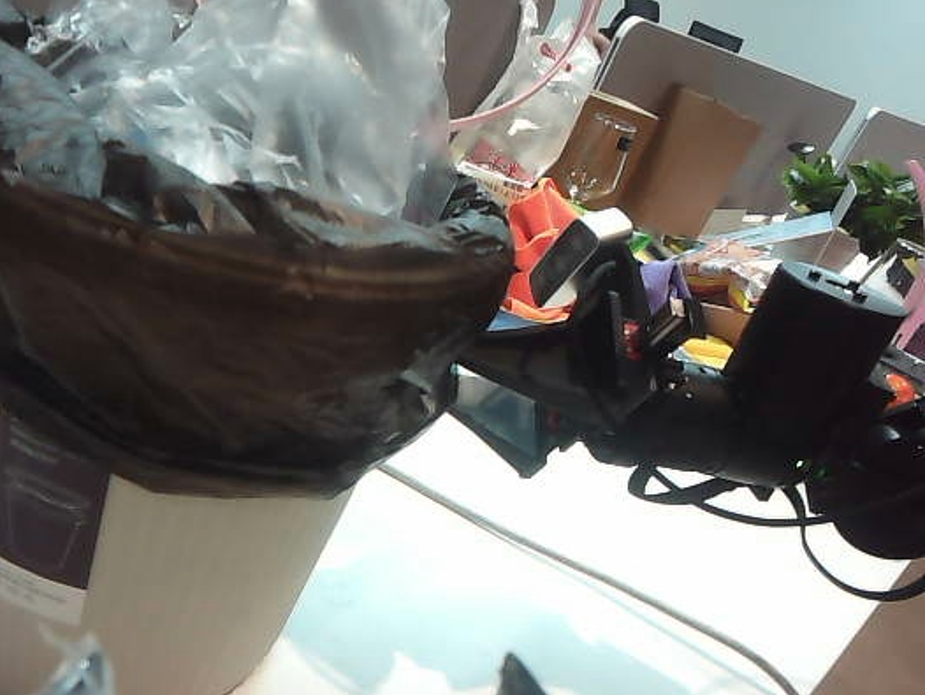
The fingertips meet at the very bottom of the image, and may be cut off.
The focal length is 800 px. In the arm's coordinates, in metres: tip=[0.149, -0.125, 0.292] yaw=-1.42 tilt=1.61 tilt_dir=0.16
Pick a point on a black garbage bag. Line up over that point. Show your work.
Black garbage bag: at (240, 338)
Going straight down, the gripper lands: below the picture
Offset right in the picture ~ -0.026 m
Offset up in the picture ~ 0.143 m
Picture right, in the arm's axes = (cos(yaw), sin(yaw)) = (cos(-1.42), sin(-1.42)) = (0.150, -0.989)
Picture up, in the arm's axes = (-sin(yaw), cos(yaw)) = (0.989, 0.150)
Move = offset right * picture right + offset up * picture up = -0.026 * (0.150, -0.989) + 0.143 * (0.989, 0.150) = (0.138, 0.047) m
Target = tip + move = (0.149, -0.125) + (0.138, 0.047) = (0.287, -0.078) m
Distance to move = sqrt(0.138**2 + 0.047**2) = 0.146 m
Lined up before the move (within 0.02 m)? 0.146 >= 0.02, so no
